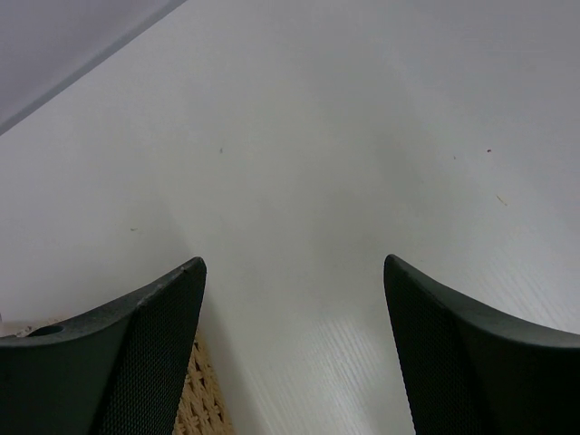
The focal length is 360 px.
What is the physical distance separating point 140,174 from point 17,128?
0.217 meters

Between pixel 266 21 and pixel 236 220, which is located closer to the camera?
pixel 236 220

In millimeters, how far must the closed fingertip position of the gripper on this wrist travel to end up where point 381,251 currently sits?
186

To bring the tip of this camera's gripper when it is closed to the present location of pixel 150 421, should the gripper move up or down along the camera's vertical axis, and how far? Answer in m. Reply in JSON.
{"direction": "down", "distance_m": 0.036}

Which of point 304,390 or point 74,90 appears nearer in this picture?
point 304,390

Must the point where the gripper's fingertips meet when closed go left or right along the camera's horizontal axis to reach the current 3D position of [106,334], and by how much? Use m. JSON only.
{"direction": "left", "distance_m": 0.038}

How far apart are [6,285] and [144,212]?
0.198 metres

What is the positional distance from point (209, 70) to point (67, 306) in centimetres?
30.8

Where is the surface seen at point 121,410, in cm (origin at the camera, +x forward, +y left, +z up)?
(8.0, 3.9, -4.4)

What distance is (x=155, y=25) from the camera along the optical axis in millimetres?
440

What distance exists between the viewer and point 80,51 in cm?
45.5

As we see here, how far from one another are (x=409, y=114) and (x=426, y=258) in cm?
13.6

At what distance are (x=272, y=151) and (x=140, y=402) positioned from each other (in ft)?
0.976

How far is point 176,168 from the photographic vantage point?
38.7 centimetres

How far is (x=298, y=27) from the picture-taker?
1.261ft

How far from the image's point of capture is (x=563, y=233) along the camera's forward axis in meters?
0.284

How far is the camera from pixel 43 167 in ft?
1.437

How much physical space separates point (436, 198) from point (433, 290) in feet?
0.752

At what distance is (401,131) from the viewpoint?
0.333 meters

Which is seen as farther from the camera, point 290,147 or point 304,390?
point 290,147

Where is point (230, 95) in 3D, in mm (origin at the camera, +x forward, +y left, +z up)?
(388, 71, 135)

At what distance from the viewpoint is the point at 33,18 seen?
1.308ft

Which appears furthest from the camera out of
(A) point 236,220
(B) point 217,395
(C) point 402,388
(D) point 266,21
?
(D) point 266,21

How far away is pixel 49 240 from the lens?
413 mm

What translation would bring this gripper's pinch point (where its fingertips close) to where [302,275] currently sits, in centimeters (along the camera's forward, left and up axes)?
(18.2, -0.8, -3.3)

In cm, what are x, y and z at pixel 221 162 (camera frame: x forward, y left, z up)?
(37.4, 7.7, 5.9)

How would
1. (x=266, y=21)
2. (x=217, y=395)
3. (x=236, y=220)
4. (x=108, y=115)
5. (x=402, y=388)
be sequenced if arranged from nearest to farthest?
1. (x=402, y=388)
2. (x=217, y=395)
3. (x=236, y=220)
4. (x=266, y=21)
5. (x=108, y=115)
